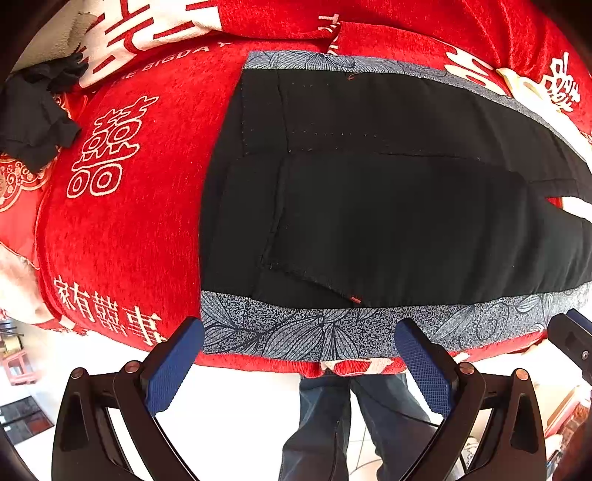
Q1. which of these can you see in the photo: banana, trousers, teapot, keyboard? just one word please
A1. trousers

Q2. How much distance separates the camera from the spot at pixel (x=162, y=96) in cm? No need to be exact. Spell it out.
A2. Twenty-two centimetres.

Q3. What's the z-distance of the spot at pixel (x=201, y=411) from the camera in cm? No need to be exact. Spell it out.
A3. Seventy centimetres.

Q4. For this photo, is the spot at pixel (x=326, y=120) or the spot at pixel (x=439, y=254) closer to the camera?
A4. The spot at pixel (x=439, y=254).

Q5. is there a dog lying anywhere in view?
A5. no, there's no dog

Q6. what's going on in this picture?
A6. a gripper is reaching toward a black garment with patterned gray trim spread out on red fabric with pale characters printed on it.

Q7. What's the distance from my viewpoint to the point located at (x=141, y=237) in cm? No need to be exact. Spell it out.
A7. Twenty centimetres.

